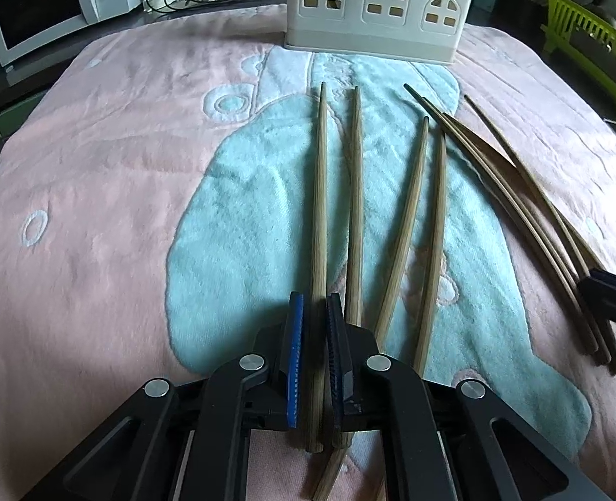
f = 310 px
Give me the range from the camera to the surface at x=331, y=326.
98 millimeters or so.

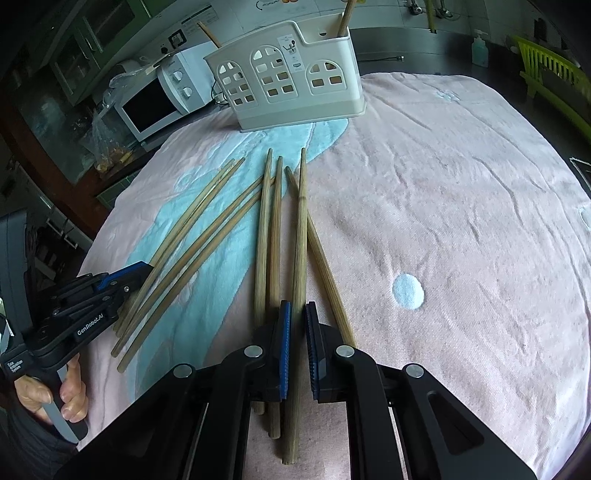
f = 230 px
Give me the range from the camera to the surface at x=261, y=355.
74 millimeters or so.

